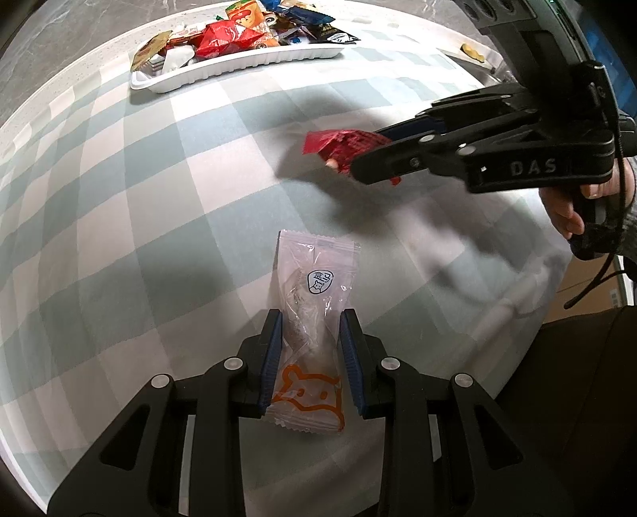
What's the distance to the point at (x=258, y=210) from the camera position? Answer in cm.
Roughly 15.3 cm
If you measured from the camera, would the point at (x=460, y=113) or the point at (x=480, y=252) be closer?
The point at (x=460, y=113)
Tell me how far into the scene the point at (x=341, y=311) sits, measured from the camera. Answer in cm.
Roughly 12.4 cm
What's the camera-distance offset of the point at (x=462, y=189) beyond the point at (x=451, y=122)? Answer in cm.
Roughly 6.9 cm
